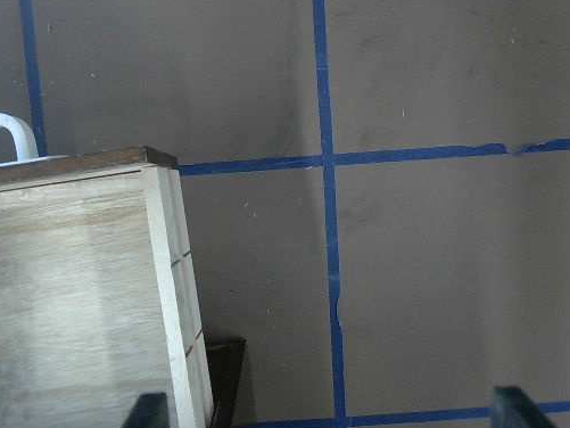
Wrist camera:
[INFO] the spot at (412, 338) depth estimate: 473 mm
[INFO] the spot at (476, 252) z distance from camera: 463 mm
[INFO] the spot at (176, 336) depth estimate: 294 mm
